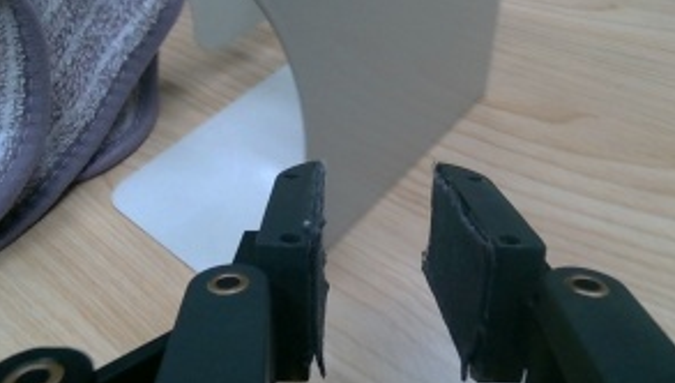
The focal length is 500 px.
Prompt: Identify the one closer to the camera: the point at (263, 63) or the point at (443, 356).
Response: point at (443, 356)

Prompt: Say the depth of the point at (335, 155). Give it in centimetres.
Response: 14.6

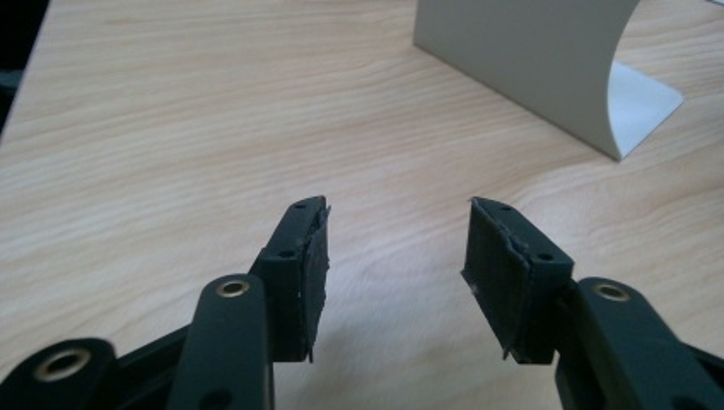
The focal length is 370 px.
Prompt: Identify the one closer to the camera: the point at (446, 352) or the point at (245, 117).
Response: point at (446, 352)

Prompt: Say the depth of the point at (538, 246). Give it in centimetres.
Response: 7.4

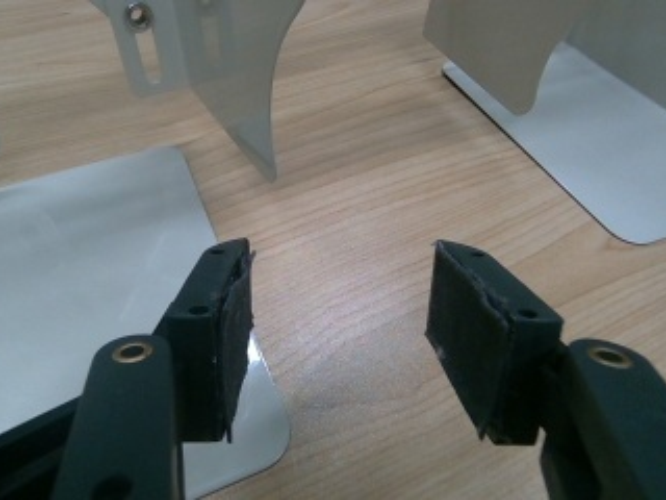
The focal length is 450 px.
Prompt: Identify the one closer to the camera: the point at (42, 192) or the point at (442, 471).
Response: point at (442, 471)

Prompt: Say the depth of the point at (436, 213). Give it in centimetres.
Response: 17.8

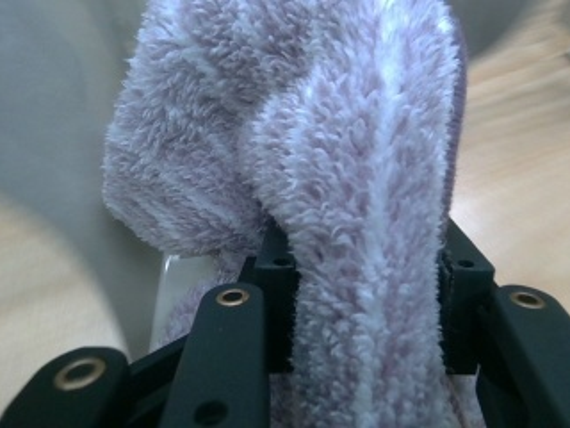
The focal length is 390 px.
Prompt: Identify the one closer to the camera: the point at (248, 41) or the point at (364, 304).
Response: point at (364, 304)

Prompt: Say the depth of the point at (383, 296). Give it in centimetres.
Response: 6.9

